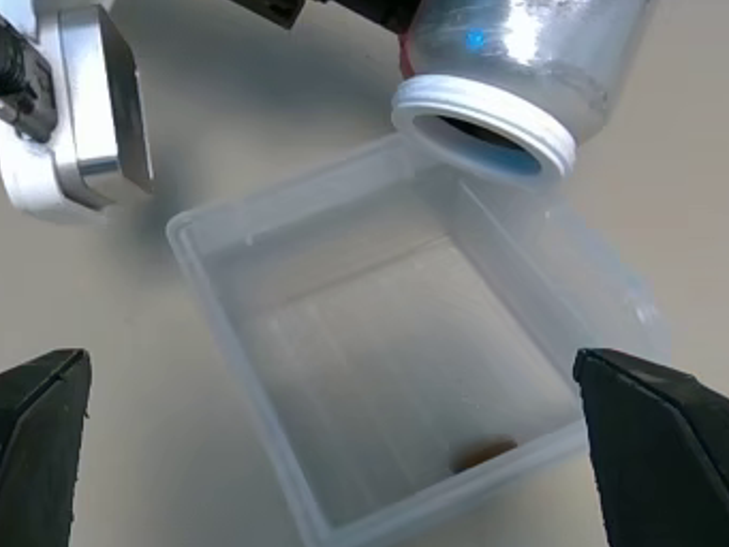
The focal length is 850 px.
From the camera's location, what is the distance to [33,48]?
195 mm

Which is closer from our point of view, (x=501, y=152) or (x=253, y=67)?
(x=501, y=152)

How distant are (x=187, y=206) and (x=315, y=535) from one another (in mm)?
151

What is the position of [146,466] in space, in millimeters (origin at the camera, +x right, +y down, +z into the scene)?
(-67, 59, 249)

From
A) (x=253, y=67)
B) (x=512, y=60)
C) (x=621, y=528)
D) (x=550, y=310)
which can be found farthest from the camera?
(x=253, y=67)

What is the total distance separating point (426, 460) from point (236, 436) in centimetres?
5.8

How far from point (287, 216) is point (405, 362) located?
72 mm

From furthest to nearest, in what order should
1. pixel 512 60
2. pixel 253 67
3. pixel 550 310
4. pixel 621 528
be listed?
pixel 253 67
pixel 550 310
pixel 512 60
pixel 621 528

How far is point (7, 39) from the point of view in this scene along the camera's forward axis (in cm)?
17.6

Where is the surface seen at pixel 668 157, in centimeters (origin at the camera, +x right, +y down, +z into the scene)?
(11.0, -4.2, 32.8)

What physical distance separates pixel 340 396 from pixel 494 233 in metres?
0.078

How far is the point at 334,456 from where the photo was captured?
25.1 centimetres

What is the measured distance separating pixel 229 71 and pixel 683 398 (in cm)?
31.9

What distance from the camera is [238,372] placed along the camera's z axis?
0.269 metres

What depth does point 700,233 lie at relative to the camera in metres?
0.300

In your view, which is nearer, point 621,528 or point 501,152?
point 621,528

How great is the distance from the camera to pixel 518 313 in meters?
0.283

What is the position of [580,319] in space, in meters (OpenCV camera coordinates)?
(0.065, 0.014, 0.268)

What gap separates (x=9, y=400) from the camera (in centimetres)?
10.2

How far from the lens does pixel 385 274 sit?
30.2cm

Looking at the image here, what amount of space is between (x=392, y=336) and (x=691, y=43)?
19.5 cm

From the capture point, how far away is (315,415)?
0.260 m
